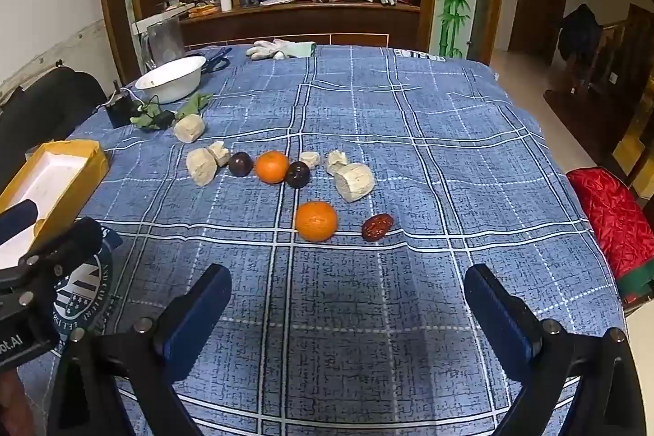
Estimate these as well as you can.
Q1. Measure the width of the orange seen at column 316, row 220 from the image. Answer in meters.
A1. 0.035

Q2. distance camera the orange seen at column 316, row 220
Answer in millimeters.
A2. 218

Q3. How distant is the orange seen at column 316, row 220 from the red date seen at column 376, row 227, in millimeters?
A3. 50

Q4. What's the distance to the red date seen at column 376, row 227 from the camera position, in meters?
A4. 0.230

